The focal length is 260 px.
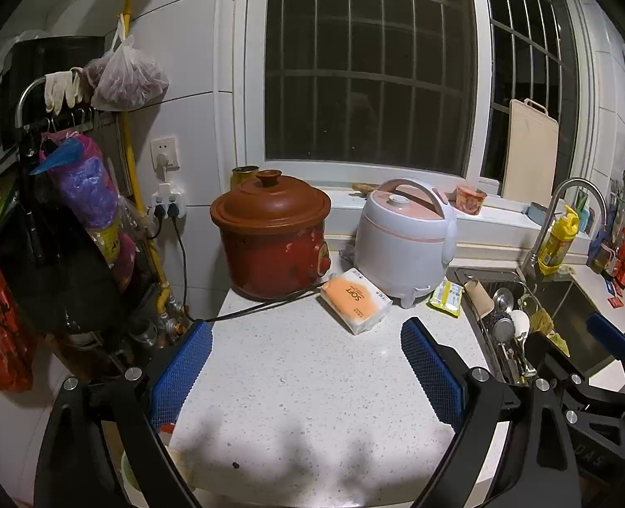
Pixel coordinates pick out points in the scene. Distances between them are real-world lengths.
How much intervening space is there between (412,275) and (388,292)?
0.064 metres

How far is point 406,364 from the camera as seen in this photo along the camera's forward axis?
37.3 cm

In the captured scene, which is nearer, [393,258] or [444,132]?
[393,258]

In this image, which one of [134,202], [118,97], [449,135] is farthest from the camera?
[449,135]

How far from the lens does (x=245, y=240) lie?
41.3cm

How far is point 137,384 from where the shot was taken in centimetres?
5.9

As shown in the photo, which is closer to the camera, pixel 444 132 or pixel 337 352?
pixel 337 352

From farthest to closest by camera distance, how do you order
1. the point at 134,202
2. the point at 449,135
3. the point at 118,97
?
1. the point at 449,135
2. the point at 134,202
3. the point at 118,97

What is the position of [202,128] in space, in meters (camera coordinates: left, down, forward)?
(0.262, -0.300, 0.513)

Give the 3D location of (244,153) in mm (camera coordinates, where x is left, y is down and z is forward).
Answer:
(186, -278, 646)

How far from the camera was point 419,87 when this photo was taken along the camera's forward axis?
2.173ft

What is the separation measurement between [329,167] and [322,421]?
1.943 feet

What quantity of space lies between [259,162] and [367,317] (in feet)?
1.618

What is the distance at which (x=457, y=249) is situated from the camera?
63.9 cm

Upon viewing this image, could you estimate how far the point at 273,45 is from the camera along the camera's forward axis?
61.1 centimetres

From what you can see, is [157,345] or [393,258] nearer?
[393,258]

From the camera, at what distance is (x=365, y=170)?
0.661 m

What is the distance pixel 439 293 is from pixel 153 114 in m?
0.808

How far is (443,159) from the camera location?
77.2 cm

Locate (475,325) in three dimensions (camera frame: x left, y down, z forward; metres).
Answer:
(-0.343, 0.149, 0.439)

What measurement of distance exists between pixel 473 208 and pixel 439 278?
0.298m

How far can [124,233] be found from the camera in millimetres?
503

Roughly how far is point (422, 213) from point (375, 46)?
63.1cm
